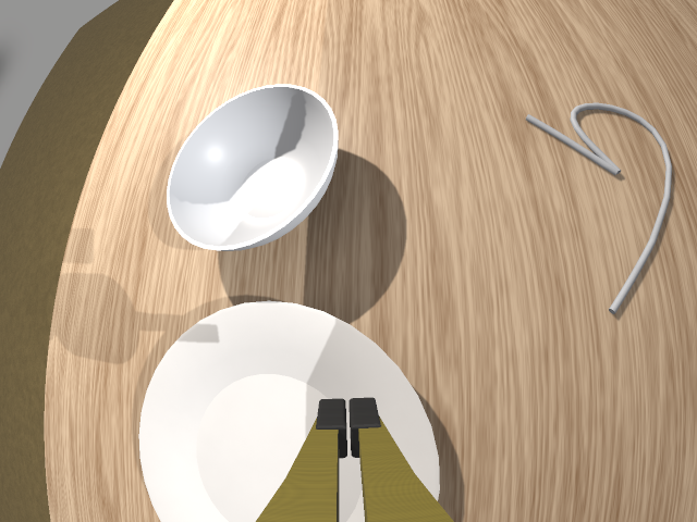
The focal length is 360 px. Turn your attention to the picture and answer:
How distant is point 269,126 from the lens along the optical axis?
0.28m

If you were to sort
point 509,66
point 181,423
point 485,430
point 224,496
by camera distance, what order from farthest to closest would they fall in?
point 509,66 > point 181,423 > point 224,496 > point 485,430

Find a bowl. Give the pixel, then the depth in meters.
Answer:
(253, 169), 0.287 meters

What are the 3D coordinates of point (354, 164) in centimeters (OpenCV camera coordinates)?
(0.5, -7.3, 26.6)

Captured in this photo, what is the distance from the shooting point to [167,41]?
0.44 m

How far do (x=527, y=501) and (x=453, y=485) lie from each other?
0.160 feet

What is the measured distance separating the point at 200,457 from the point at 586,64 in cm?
45.8

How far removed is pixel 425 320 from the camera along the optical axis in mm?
216

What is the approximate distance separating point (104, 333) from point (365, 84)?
338 mm

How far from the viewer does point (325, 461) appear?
0.260 ft

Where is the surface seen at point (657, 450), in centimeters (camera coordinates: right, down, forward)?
(19.7, 12.1, 14.5)

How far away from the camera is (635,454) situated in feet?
0.49

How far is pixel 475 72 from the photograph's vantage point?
267mm

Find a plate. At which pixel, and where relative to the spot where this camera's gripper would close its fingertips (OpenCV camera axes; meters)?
[265, 409], offset (-0.055, 0.046, 0.104)

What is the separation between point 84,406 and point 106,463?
0.207 ft

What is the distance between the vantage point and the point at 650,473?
141mm

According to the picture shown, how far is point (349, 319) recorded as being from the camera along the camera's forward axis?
9.04 inches

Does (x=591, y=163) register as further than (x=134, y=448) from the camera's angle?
No
